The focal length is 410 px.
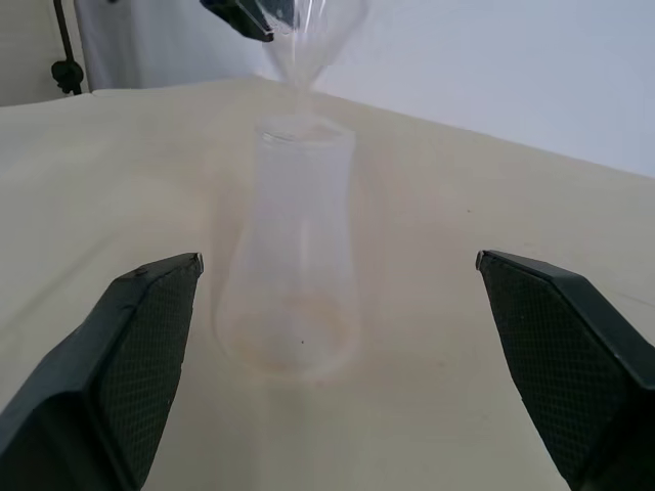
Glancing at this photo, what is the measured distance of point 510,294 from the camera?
8.6 centimetres

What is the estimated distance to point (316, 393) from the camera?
198 mm

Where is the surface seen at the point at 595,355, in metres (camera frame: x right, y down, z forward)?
(0.042, 0.017, 0.061)

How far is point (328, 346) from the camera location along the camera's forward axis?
0.220 meters

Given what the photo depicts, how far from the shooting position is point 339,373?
208 mm

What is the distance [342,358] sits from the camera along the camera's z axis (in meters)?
0.215

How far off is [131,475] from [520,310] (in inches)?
3.00

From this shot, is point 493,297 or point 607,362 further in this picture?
point 493,297

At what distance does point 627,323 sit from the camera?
2.49 inches

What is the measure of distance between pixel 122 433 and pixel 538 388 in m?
0.072

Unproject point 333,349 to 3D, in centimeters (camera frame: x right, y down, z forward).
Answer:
(0.6, 5.6, 21.9)

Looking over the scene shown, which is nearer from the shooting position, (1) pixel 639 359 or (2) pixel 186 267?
(1) pixel 639 359

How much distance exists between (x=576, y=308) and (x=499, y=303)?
25mm

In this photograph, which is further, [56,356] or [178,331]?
[178,331]

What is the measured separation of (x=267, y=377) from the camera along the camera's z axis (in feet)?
0.661

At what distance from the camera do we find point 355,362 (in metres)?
0.213

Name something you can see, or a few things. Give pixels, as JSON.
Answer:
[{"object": "funnel", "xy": [312, 45]}]

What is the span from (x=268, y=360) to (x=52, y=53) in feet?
3.417
